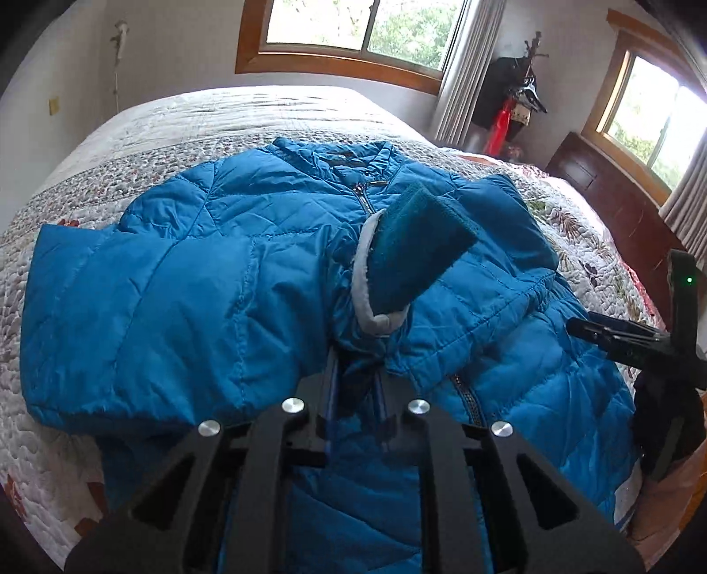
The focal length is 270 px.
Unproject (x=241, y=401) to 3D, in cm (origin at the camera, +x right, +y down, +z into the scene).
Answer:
(-5.2, 5.1, 11.0)

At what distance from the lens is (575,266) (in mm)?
319

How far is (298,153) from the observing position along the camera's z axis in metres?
0.299

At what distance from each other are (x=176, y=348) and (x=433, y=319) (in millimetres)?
147

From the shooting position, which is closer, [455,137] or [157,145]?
[157,145]

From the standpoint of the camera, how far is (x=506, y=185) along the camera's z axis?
28.6cm

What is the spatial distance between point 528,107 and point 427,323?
249.5 centimetres

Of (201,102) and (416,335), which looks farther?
(201,102)

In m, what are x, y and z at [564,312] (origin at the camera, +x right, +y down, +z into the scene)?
(0.218, 0.023, 0.221)

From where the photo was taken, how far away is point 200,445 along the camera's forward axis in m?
0.056

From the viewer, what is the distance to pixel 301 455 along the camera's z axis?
0.209 ft

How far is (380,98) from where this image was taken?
62.05 inches

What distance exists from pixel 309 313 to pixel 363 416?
0.059m

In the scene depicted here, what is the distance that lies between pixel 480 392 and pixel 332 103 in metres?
0.796

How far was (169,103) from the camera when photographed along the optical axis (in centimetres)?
58.4

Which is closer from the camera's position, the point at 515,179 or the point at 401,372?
the point at 401,372

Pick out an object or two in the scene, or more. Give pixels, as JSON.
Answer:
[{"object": "window", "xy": [363, 26]}, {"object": "blue quilted jacket", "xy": [185, 274]}, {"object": "teal fleece cuff", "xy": [415, 247]}]

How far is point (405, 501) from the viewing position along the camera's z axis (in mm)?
103
